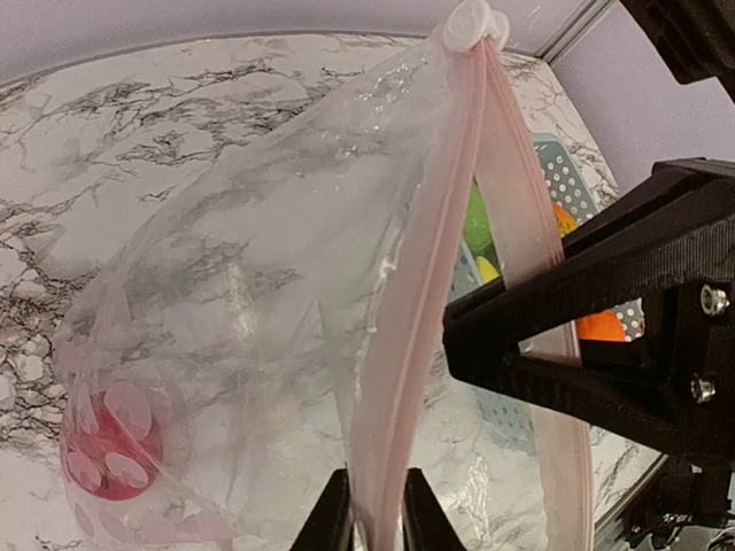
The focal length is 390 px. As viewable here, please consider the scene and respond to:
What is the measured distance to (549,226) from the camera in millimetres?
84

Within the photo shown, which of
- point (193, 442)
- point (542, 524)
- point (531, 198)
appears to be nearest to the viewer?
point (531, 198)

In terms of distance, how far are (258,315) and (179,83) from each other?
0.898ft

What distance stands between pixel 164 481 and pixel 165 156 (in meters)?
0.287

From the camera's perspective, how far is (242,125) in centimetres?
35.8

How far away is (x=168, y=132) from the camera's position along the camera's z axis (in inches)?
12.95

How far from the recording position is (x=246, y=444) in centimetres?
27.4

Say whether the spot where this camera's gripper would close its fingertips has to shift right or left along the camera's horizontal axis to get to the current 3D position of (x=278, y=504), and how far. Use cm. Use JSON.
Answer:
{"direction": "left", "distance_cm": 7.7}

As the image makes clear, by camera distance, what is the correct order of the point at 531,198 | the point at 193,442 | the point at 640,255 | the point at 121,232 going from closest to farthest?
the point at 640,255, the point at 531,198, the point at 193,442, the point at 121,232

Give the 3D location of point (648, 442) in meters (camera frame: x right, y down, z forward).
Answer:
(0.066, 0.039, 0.073)

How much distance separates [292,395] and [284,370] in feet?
0.071

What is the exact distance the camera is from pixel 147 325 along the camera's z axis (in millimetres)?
276

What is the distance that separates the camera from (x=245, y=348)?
0.978 feet

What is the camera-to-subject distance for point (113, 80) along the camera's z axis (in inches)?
12.70

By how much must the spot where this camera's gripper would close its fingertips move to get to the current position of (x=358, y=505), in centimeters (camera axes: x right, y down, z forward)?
(-0.4, -0.7, -2.1)

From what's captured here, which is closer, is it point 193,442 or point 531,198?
point 531,198

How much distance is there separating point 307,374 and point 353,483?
0.240 metres

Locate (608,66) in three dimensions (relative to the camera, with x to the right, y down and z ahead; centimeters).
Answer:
(41.6, -38.7, 53.1)

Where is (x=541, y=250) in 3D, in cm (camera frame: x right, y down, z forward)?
(3.9, -0.8, 8.6)

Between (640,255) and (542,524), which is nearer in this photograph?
(640,255)

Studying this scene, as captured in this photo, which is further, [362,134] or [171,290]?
[362,134]

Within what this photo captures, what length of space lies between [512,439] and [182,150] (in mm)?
411

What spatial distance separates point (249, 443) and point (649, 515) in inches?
20.76

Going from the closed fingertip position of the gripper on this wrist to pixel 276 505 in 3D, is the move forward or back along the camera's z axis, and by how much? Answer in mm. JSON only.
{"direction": "forward", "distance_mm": 173}

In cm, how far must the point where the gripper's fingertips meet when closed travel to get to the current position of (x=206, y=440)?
22.7

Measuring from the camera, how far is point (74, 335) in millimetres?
250

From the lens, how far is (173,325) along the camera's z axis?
284 mm
